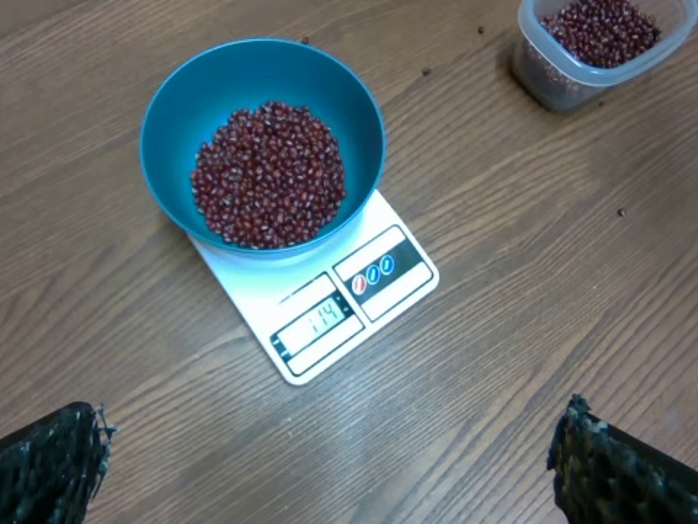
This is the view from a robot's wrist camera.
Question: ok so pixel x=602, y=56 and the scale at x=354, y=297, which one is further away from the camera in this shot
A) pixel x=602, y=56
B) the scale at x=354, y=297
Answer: A)

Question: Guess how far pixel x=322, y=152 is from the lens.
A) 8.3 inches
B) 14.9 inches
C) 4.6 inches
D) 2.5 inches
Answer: B)

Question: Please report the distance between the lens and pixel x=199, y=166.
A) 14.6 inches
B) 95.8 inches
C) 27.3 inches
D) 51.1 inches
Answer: A)

